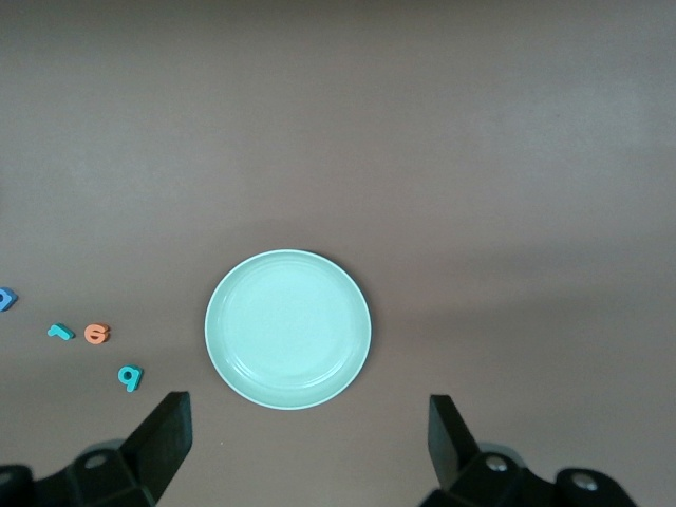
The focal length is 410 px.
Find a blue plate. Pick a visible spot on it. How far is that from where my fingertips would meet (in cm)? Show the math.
Where the fingertips would meet: at (313, 404), depth ≈ 16.4 cm
Blue plate: at (287, 326), depth ≈ 50.7 cm
Ahead = object depth − fingertip depth = 50.7 − 16.4 = 34.3 cm
Right of the fingertips ≈ -5.5 cm
Down from the fingertips ≈ 2.9 cm
Distance = √(ahead² + right² + down²) = √(34.3² + (-5.5)² + 2.9²) = 34.9 cm
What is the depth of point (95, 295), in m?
0.51
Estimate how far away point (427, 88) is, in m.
0.47
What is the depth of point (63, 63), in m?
0.47
